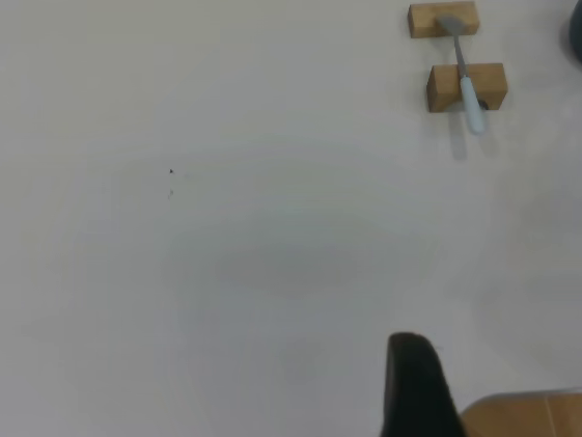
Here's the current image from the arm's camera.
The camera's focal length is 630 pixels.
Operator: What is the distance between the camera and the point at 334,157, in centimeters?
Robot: 55.1 centimetres
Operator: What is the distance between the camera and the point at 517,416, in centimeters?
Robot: 116.6 centimetres
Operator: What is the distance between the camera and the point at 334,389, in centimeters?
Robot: 45.9 centimetres
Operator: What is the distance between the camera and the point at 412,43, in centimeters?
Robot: 60.5 centimetres
